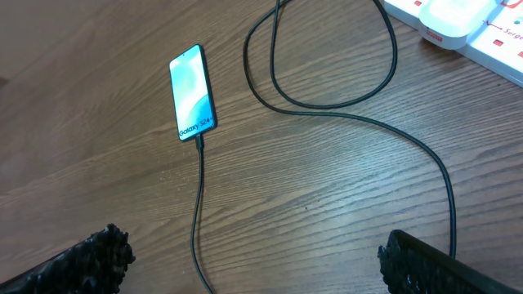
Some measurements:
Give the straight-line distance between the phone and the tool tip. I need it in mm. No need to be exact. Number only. 359
